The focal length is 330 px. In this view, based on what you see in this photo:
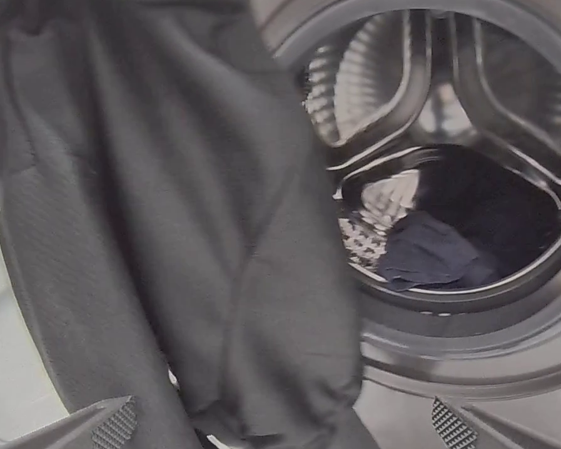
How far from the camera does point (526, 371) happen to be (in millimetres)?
245

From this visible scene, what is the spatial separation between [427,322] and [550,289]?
12.7cm

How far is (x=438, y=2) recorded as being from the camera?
0.509ft

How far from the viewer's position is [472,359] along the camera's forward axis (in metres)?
0.273

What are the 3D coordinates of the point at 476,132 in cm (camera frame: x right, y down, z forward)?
(28.2, -13.5, 41.8)

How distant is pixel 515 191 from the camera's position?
433 millimetres

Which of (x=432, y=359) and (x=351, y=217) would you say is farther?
(x=351, y=217)

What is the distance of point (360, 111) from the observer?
0.517 m

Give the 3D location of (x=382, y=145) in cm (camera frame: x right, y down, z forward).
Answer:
(16.8, -13.1, 51.6)

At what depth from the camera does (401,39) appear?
1.365ft

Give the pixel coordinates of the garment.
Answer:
(177, 259)

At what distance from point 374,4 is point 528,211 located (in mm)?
421

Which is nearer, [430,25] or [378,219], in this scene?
[430,25]

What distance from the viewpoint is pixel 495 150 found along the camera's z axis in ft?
1.375

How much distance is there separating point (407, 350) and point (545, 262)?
0.163 metres

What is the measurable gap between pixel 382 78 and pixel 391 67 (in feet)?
0.078

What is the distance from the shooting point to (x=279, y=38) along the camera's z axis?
0.219 meters

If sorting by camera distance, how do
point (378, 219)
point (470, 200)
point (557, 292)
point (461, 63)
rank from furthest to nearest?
point (378, 219)
point (470, 200)
point (461, 63)
point (557, 292)
